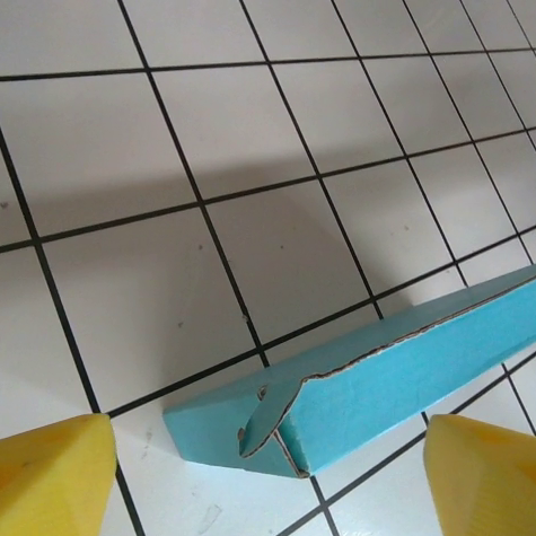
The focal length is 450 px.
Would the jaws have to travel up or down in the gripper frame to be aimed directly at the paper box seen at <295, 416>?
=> down
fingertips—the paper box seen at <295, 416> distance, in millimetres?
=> 41 mm
